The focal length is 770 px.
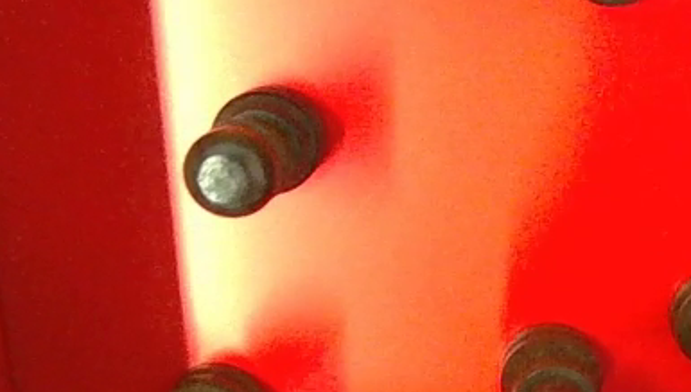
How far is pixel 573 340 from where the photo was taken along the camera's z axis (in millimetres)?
121

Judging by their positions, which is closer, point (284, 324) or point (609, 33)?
point (609, 33)

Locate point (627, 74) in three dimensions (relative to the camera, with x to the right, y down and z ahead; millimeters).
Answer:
(42, -18, 111)

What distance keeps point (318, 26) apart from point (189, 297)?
0.049 m

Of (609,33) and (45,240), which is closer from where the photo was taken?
(609,33)

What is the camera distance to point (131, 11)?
0.121 m

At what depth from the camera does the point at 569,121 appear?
4.51 inches

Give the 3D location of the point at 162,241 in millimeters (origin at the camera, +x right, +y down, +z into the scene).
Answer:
(-28, 7, 130)

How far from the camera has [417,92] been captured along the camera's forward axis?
11.8cm

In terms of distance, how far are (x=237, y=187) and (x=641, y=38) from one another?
6.2 centimetres

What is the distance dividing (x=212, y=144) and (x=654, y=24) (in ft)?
0.212

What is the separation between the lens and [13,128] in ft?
0.423

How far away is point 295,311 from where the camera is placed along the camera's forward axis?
0.429 ft

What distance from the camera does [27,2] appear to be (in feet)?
0.404

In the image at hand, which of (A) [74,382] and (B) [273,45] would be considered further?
(A) [74,382]

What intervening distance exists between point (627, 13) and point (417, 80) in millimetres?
33

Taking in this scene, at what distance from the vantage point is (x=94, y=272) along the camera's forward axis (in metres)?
0.134

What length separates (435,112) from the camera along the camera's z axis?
11.8cm

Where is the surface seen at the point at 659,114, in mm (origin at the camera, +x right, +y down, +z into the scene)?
(48, -13, 112)

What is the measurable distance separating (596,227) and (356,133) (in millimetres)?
41
